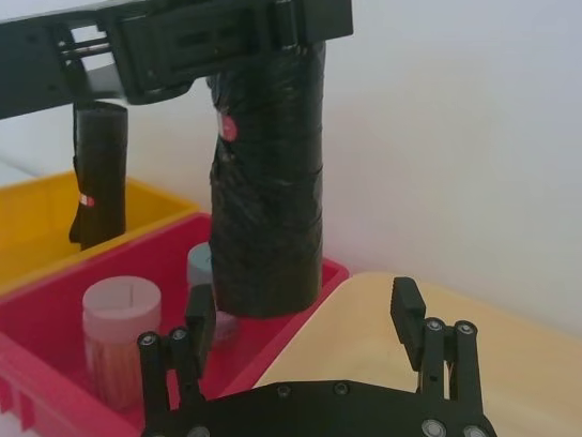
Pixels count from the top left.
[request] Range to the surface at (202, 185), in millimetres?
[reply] Roughly 499 millimetres from the viewpoint.
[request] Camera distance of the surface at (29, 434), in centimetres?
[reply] Close to 26.7 centimetres.
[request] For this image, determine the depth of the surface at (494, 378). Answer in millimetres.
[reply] 345 millimetres, roughly.
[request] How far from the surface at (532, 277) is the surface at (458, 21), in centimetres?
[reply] It's about 20.9 centimetres.
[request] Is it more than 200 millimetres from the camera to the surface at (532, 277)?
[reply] Yes.
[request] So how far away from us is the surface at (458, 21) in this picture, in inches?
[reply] The camera is 12.0 inches from the surface at (458, 21).
